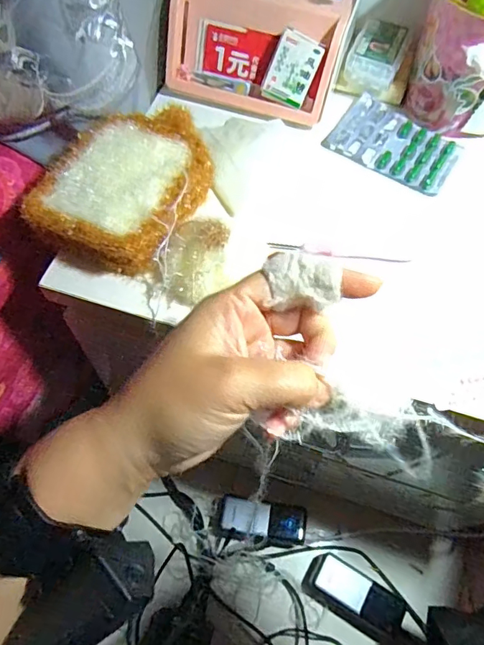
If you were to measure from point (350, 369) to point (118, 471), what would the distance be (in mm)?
194

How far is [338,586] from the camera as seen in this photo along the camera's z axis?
670 millimetres

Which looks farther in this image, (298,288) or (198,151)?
(198,151)

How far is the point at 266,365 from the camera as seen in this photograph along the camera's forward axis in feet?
0.69

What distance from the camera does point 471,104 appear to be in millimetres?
441

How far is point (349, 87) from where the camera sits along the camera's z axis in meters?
0.50

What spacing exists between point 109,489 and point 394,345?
9.33 inches

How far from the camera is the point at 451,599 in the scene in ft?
2.33

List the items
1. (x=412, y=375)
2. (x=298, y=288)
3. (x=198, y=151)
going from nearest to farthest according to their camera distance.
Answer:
(x=298, y=288) → (x=412, y=375) → (x=198, y=151)

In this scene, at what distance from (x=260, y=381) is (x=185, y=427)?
4.0 centimetres

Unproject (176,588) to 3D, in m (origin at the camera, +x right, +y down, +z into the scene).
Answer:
(-0.095, 0.386, 0.676)

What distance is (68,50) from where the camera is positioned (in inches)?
14.05

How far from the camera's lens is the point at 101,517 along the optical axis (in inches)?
9.25

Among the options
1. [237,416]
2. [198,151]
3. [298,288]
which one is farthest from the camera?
[198,151]

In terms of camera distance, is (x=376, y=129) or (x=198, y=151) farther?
(x=376, y=129)

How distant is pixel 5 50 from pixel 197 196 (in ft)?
0.57

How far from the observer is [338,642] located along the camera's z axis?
675 millimetres

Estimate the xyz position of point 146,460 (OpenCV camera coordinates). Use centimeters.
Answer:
(-4.6, 6.7, 22.6)

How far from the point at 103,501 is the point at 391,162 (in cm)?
39.3

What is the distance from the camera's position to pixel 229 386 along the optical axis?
20.7 centimetres

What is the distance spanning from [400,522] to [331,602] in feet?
0.53

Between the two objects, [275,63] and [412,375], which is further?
[275,63]

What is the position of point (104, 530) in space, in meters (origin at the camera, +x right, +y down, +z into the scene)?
(-0.073, 0.111, 0.248)
